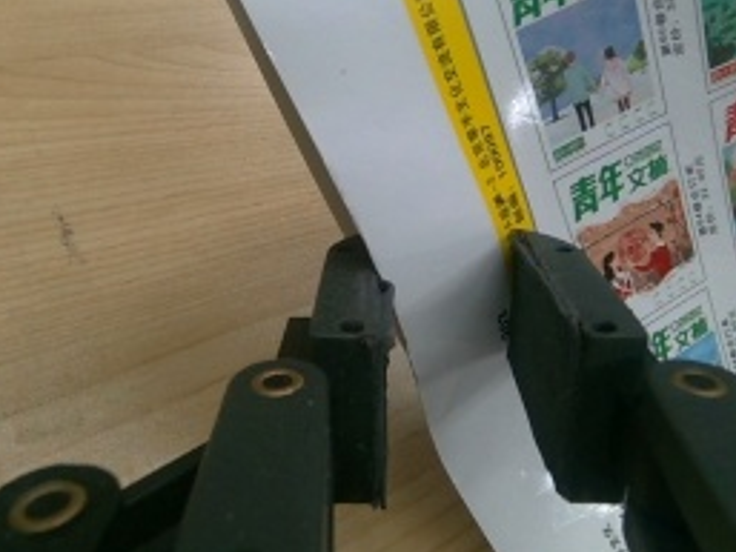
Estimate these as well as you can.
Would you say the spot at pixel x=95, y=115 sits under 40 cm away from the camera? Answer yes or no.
yes
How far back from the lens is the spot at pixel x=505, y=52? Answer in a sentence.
From the viewpoint of this photo, the spot at pixel x=505, y=52 is 9.2 cm away.
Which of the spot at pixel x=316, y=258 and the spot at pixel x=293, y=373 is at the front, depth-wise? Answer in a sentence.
Looking at the spot at pixel x=316, y=258 and the spot at pixel x=293, y=373, what sits nearer the lens is the spot at pixel x=293, y=373.
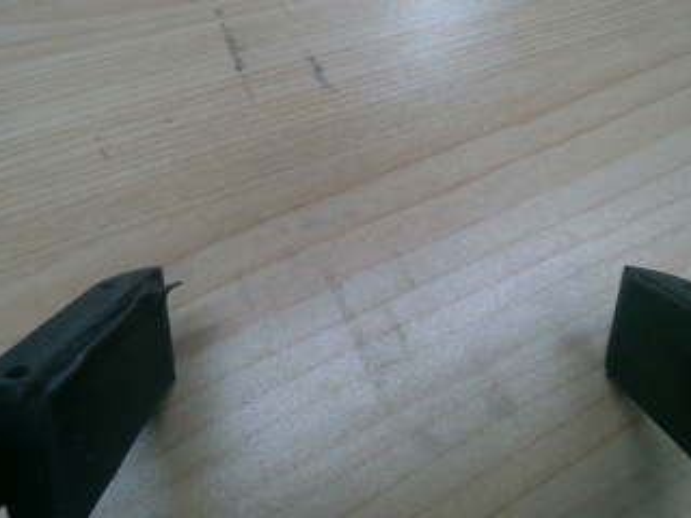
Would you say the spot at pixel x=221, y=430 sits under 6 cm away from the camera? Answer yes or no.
no
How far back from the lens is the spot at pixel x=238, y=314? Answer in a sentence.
From the viewpoint of this photo, the spot at pixel x=238, y=314 is 10.3 cm away.
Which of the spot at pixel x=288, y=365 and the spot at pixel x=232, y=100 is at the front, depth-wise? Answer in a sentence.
Looking at the spot at pixel x=288, y=365 and the spot at pixel x=232, y=100, what sits nearer the lens is the spot at pixel x=288, y=365.
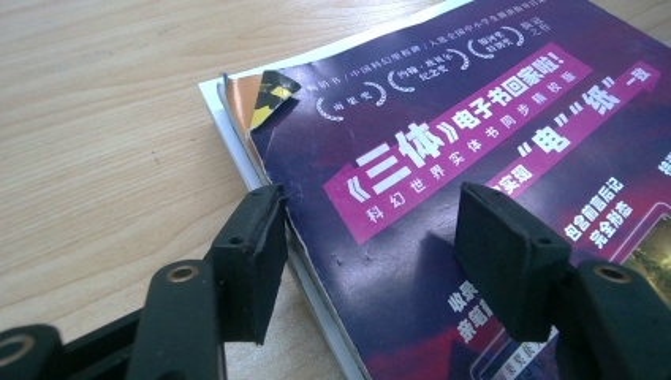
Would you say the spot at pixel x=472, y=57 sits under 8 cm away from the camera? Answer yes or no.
no
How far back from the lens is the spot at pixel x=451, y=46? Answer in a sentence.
From the viewpoint of this photo, the spot at pixel x=451, y=46 is 15.2 cm away.
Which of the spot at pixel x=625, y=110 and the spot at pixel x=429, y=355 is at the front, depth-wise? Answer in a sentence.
Looking at the spot at pixel x=625, y=110 and the spot at pixel x=429, y=355, what sits nearer the lens is the spot at pixel x=429, y=355.
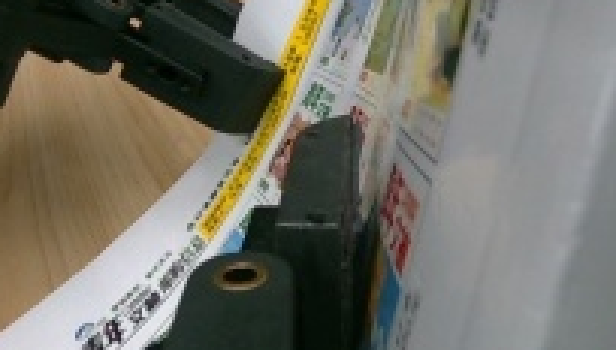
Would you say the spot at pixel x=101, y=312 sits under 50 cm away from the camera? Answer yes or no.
yes
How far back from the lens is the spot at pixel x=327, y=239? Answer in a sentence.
From the viewpoint of this photo, the spot at pixel x=327, y=239 is 8.8 cm away.
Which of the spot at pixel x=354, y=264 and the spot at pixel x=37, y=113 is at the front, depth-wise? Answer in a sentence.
Looking at the spot at pixel x=354, y=264 and the spot at pixel x=37, y=113, what sits nearer the lens is the spot at pixel x=354, y=264.
